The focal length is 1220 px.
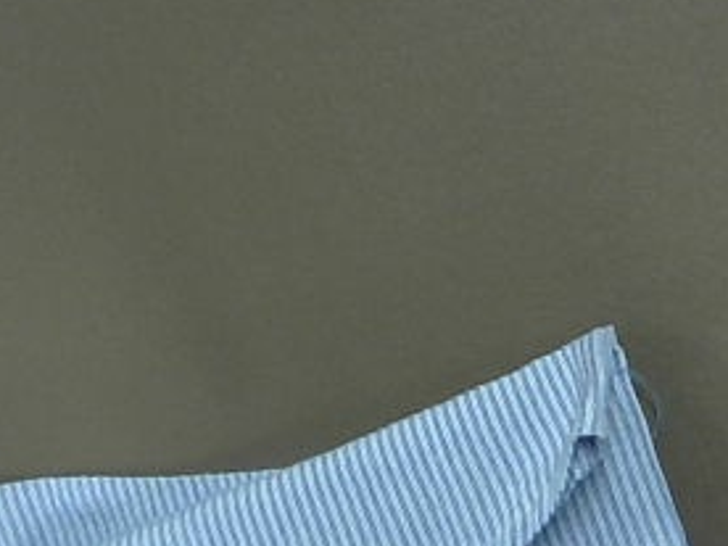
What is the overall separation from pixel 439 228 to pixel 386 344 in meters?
0.028

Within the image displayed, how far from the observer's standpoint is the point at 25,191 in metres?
0.287

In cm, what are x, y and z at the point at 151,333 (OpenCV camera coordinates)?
(-4.8, 1.4, 28.0)

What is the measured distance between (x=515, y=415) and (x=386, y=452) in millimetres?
29

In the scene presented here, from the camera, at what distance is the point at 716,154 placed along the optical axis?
9.80 inches

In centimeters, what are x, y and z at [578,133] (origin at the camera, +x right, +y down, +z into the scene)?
(4.6, -3.0, 25.6)

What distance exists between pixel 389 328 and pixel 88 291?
0.235ft

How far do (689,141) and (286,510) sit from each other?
11.8 centimetres

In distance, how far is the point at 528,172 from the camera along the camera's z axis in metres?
0.259

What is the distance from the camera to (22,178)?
0.287 m

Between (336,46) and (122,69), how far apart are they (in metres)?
0.051

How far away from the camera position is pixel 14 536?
0.289 m

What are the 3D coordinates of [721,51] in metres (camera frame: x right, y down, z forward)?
(0.074, -0.046, 0.249)

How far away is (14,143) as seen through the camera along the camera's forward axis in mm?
287

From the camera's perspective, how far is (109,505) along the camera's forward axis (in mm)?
283

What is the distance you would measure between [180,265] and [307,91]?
0.161 feet

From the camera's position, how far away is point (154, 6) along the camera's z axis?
10.95 inches

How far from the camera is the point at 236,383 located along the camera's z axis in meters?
0.276
